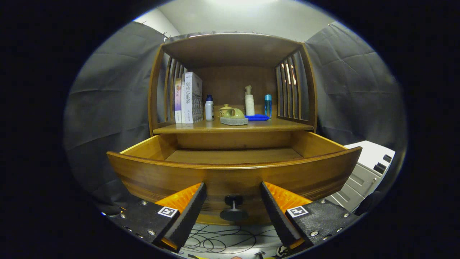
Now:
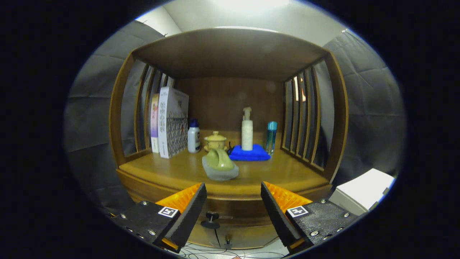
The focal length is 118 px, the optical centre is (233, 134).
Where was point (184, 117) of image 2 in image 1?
[200, 95]
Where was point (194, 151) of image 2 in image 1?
[210, 118]
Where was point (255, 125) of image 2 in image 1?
[255, 98]
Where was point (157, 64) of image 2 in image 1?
[178, 57]
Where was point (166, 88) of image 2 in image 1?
[190, 73]
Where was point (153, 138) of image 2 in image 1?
[177, 111]
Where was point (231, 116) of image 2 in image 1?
[236, 94]
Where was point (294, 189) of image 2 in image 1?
[286, 126]
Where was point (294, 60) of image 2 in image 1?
[278, 51]
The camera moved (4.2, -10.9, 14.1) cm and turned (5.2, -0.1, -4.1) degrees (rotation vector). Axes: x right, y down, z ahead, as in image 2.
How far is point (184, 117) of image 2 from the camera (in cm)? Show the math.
Match in image 1: (200, 95)
Lens distortion: too large to triangulate
Estimated depth ≈ 43.6 cm
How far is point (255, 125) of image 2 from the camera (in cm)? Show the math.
Match in image 1: (255, 98)
Lens distortion: too large to triangulate
Estimated depth ≈ 51.3 cm
